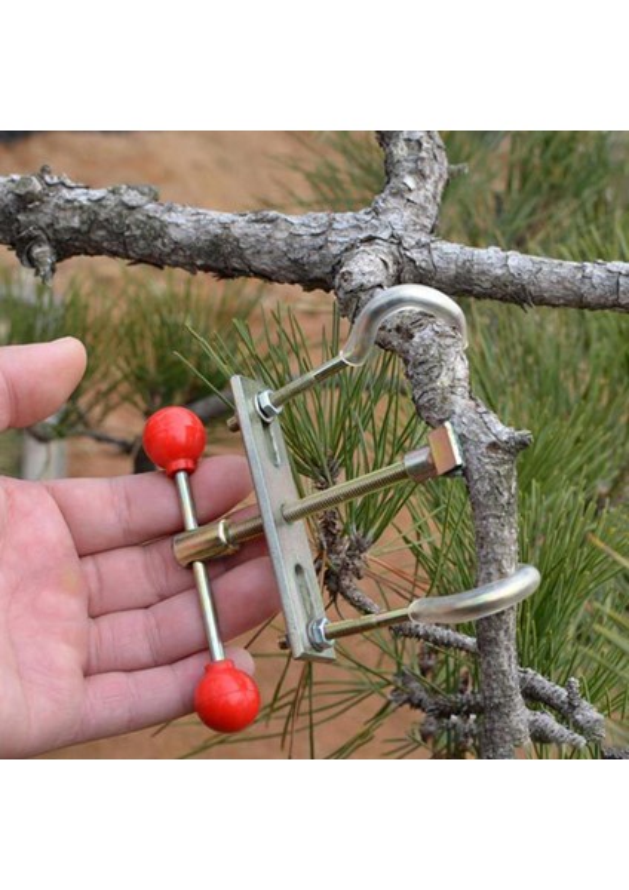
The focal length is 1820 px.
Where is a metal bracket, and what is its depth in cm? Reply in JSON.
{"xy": [276, 527], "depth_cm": 68.0}
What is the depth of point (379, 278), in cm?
68.0
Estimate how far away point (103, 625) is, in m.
0.754
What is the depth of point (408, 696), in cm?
73.9
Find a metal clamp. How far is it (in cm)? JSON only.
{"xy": [436, 607], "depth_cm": 59.5}
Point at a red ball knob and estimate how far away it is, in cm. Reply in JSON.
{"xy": [226, 697], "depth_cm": 69.0}
